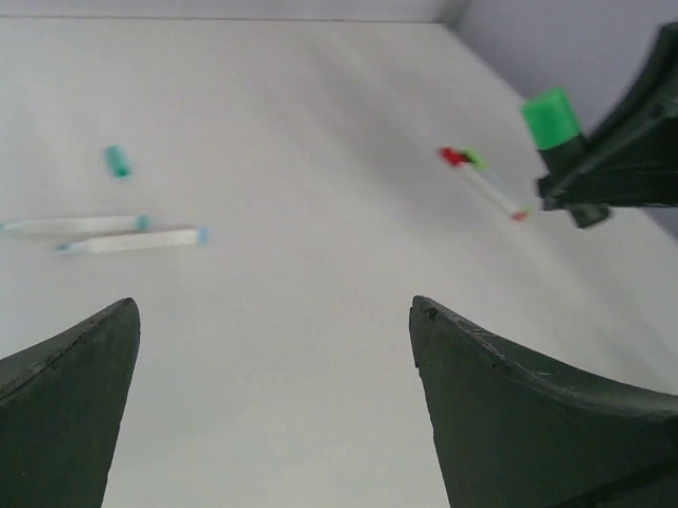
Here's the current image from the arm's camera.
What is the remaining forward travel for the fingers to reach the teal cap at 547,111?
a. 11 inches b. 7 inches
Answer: b.
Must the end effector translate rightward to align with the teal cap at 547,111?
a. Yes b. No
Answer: a.
